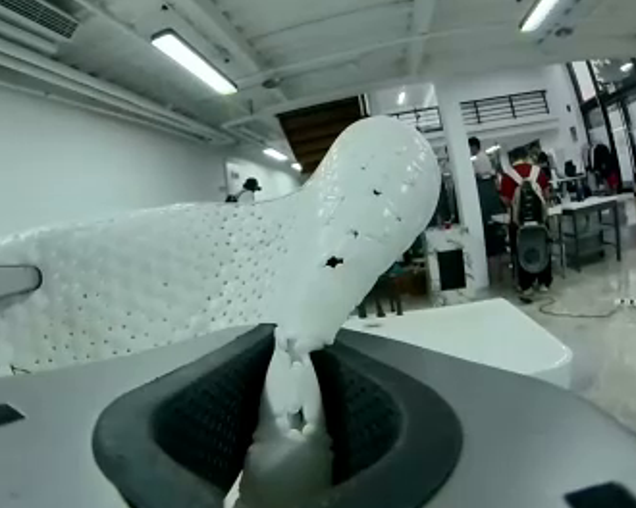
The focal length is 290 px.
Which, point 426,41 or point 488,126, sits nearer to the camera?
point 426,41

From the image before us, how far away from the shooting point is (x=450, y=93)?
3.06m

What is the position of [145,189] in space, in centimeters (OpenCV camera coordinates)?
(-208.3, -70.3, 313.2)

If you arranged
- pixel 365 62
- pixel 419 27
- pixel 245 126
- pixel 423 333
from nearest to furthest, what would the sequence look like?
pixel 423 333 < pixel 419 27 < pixel 365 62 < pixel 245 126

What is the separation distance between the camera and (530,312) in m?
2.50

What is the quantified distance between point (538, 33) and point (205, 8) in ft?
12.82

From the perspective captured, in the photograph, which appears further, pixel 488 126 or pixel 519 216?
pixel 488 126

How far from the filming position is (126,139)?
2.76 metres

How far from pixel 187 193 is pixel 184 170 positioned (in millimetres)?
342

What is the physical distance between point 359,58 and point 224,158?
286.3cm

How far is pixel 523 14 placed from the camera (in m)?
2.10

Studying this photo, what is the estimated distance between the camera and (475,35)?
8.498 feet

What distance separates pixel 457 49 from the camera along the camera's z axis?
2832mm

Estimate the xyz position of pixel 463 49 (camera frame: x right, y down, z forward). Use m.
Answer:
(1.867, -2.404, 2.829)

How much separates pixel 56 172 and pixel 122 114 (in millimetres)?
986

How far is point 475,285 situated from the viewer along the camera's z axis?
3.14 metres

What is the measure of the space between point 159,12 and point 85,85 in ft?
3.21

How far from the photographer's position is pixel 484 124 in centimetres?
415.8

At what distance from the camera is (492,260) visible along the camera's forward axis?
12.047ft

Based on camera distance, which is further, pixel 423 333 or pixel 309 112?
pixel 309 112

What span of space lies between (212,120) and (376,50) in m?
2.60

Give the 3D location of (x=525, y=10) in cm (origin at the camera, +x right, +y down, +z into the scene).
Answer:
(226.4, -236.1, 202.7)

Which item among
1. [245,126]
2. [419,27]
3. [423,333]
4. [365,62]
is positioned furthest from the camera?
[245,126]
